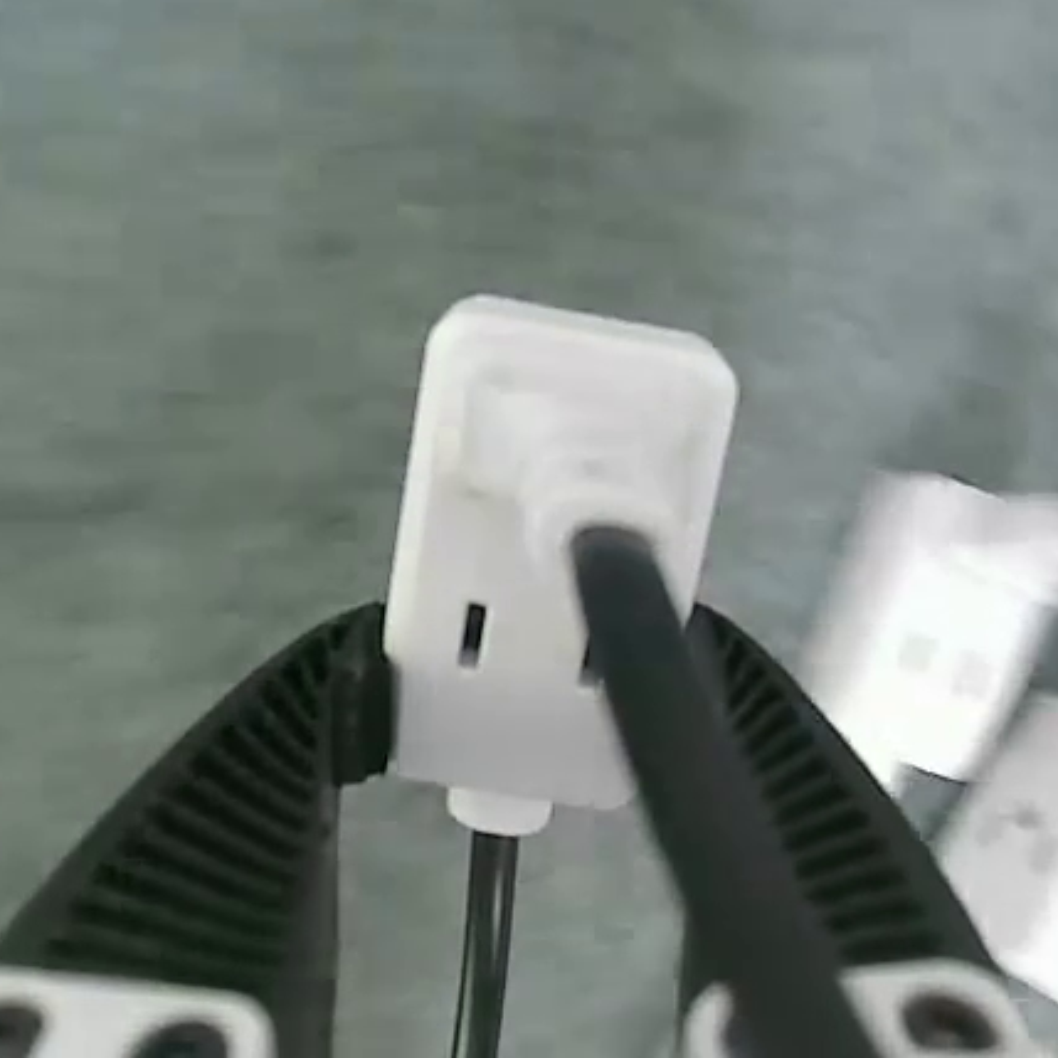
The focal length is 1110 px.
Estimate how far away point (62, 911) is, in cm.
8.0
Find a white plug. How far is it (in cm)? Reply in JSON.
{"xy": [492, 644], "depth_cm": 11.5}
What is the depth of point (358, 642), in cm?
11.6
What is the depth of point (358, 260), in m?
0.195
